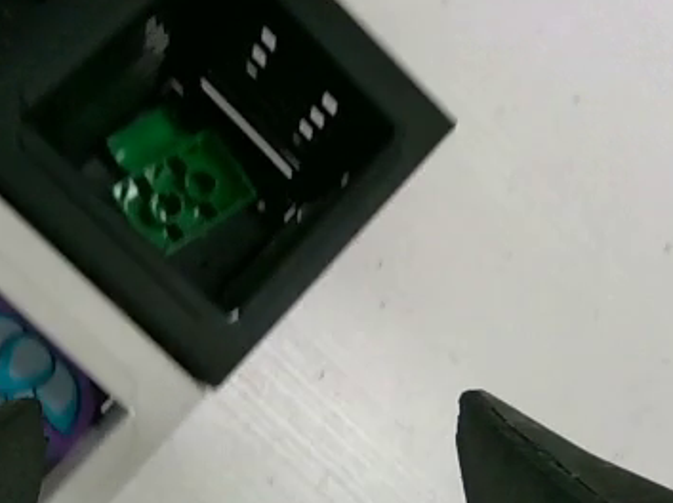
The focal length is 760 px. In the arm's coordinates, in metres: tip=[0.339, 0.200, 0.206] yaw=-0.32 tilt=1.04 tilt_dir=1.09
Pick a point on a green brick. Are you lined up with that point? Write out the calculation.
Green brick: at (178, 185)
Spot straight below the gripper: (205, 414)
Error right in the image ≈ 0.003 m
Error up in the image ≈ 0.089 m
Image right, in the arm's axes = (cos(yaw), sin(yaw)) = (cos(-0.32), sin(-0.32)) = (0.949, -0.315)
Image up, in the arm's axes = (-sin(yaw), cos(yaw)) = (0.315, 0.949)
Move = error right · image right + error up · image up = 0.003 · (0.949, -0.315) + 0.089 · (0.315, 0.949) = (0.031, 0.084) m
New position = tip + move = (0.339, 0.200) + (0.031, 0.084) = (0.370, 0.284) m
Distance to move = √(0.031² + 0.084²) = 0.090 m
Lined up (within 0.02 m)? 0.090 ≥ 0.02, so no
